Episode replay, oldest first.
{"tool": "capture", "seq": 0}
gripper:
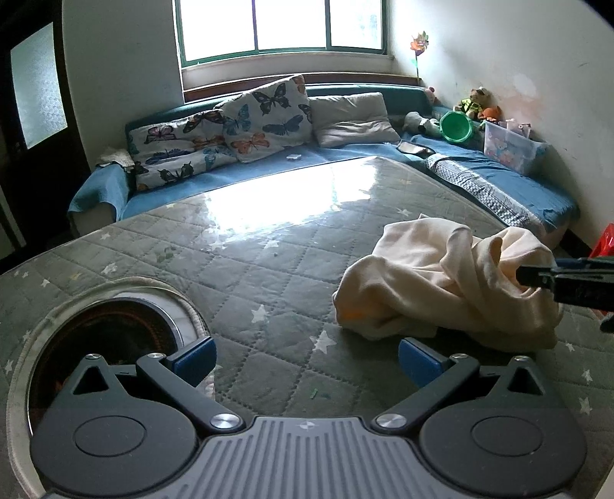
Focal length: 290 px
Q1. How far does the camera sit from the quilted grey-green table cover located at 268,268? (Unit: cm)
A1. It's roughly 34.2 cm from the lens.

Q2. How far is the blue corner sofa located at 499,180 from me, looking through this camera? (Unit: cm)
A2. The camera is 129.2 cm from the blue corner sofa located at 499,180.

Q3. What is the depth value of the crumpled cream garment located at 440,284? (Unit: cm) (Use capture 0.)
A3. 23.2 cm or so.

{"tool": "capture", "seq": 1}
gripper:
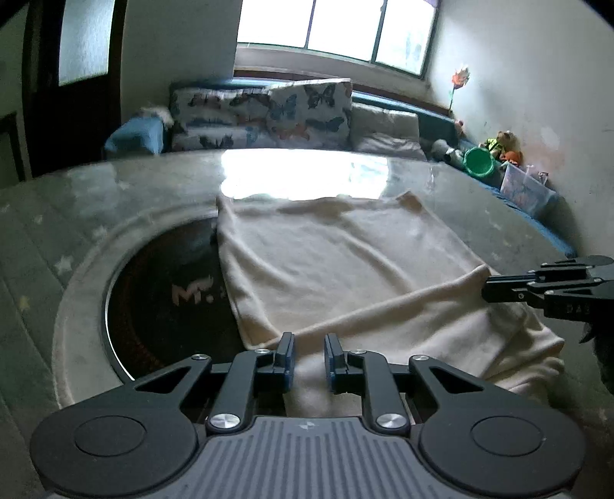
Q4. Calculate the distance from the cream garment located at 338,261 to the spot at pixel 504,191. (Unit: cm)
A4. Close to 210.1 cm.

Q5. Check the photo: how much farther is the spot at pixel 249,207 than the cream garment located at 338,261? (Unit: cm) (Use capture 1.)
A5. 4.8 cm more distance.

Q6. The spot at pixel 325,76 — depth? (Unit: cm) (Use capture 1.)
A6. Roughly 203.2 cm.

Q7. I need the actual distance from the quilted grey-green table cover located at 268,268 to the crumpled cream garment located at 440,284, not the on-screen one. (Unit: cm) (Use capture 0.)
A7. Estimated: 19.9 cm.

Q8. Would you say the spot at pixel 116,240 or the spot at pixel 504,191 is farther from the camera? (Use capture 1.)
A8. The spot at pixel 504,191 is further.

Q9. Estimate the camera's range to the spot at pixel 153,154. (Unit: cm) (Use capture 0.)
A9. The spot at pixel 153,154 sits about 141.1 cm away.

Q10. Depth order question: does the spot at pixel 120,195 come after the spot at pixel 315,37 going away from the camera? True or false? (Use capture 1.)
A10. False

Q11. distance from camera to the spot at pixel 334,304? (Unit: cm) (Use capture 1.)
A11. Looks like 22.9 cm.

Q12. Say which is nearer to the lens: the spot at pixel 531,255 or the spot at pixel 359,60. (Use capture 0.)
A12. The spot at pixel 531,255, by the look of it.

